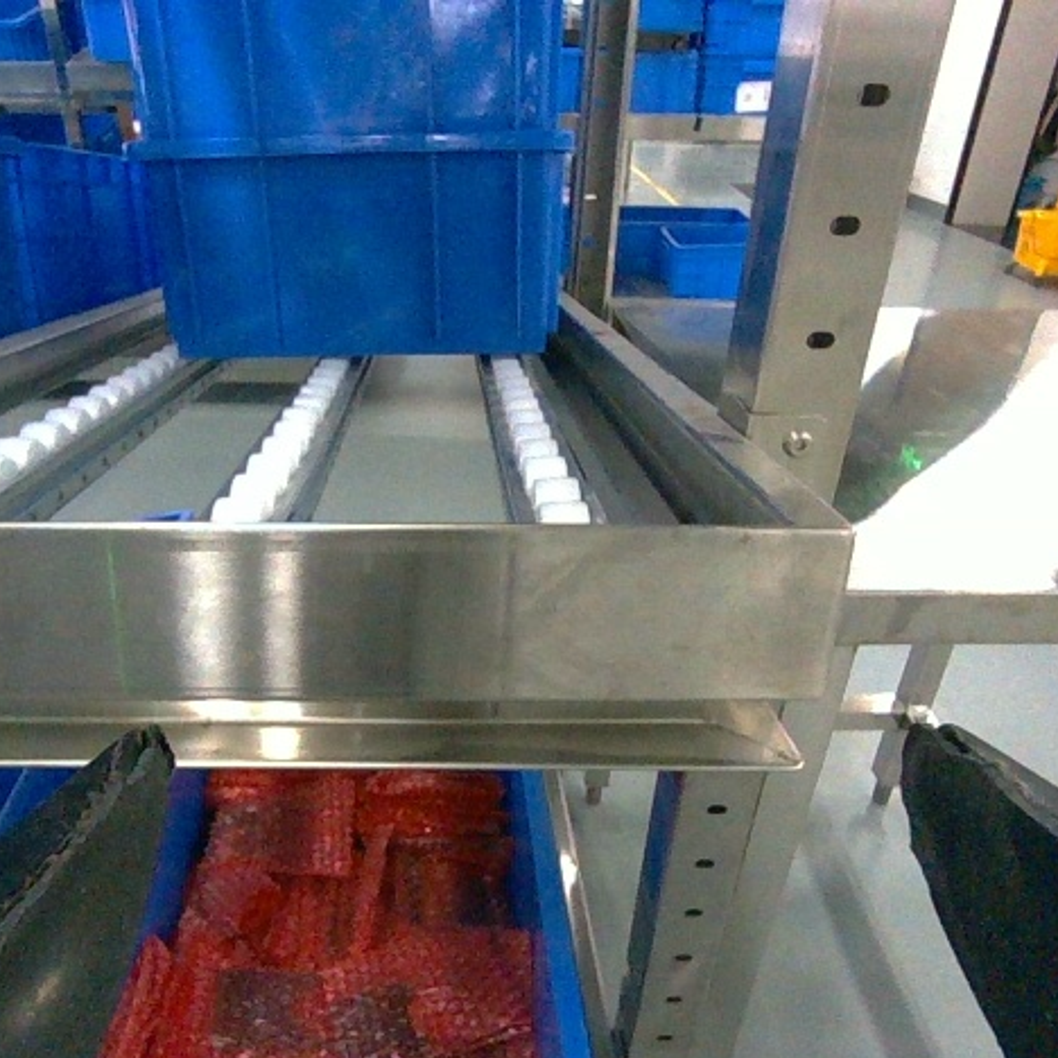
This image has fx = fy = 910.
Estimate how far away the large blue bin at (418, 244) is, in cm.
72.0
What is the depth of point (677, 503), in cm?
43.5
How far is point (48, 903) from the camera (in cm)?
7.3
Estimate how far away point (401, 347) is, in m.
0.751
